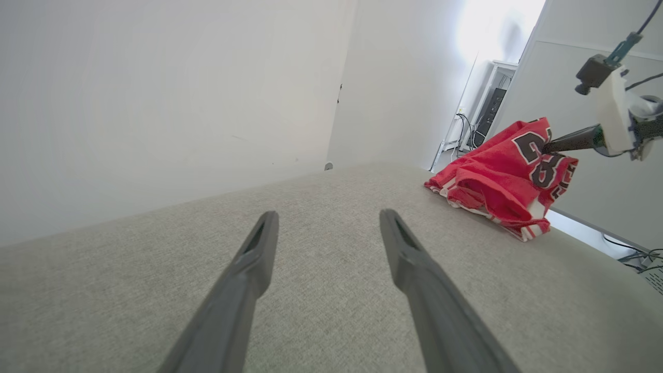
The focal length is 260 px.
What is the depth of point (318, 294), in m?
0.18
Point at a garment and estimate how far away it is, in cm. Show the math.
Position in the image: (505, 182)
Opposite edges: (481, 146), (545, 231)
Size in pixels = sqrt((545 - 481)^2 + (231 - 146)^2) = 106 px
Physical size ≈ 14.5 cm
Distance = focal length * physical size / size in pixels = 260 * 14.5 / 106 = 35.6 cm
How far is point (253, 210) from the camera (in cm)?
27.2
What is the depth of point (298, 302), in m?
0.18
